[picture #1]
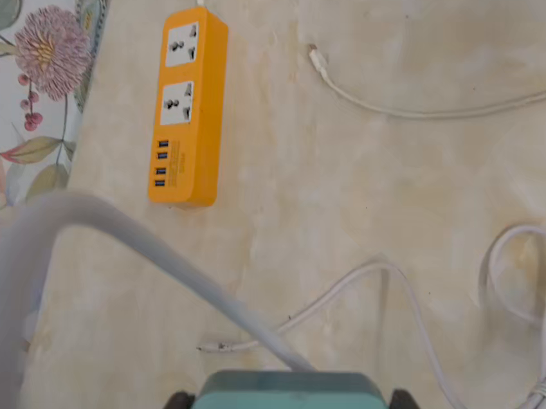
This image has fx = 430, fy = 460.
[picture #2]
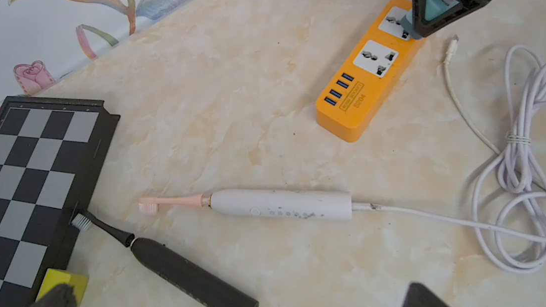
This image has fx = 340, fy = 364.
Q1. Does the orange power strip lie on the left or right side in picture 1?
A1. Left

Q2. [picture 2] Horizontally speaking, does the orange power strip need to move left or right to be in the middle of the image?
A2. Left

